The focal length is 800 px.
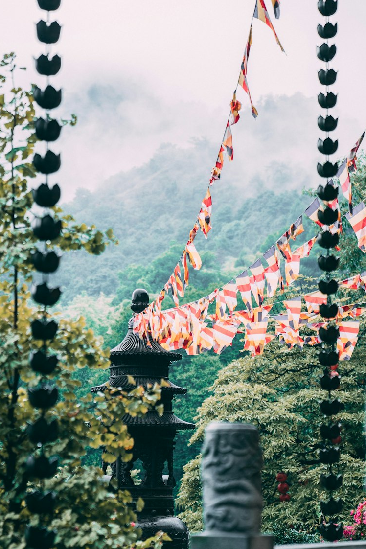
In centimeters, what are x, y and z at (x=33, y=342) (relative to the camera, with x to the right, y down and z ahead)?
(-89, 40, 473)

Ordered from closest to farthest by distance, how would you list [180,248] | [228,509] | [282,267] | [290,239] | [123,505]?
[228,509]
[123,505]
[290,239]
[282,267]
[180,248]

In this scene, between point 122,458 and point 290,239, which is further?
point 290,239

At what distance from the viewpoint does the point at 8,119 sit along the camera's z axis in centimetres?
520

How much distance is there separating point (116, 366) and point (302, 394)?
19.5 ft

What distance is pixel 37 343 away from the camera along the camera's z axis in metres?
4.67

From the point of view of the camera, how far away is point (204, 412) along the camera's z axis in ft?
66.2

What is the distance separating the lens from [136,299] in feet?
48.5

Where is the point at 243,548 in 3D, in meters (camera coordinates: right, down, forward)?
(0.27, 1.23, 3.56)

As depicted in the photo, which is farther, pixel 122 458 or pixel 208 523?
pixel 122 458

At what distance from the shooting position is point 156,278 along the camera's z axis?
174ft

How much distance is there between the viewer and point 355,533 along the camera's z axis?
45.7ft

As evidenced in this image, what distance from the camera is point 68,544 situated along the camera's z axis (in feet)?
13.9

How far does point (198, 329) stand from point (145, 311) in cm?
176

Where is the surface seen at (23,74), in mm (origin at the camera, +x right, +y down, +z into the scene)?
(-14755, -18503, 73544)

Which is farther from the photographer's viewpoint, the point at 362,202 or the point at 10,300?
the point at 362,202

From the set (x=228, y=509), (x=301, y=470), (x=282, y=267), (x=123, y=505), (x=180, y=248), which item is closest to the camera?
(x=228, y=509)

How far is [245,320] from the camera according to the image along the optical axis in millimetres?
10080

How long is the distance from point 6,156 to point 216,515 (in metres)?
2.64

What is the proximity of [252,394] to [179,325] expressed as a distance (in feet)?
29.6

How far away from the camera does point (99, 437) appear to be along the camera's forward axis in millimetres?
4832

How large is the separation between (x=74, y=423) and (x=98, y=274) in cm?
7015

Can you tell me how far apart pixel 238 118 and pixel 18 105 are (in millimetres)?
2705
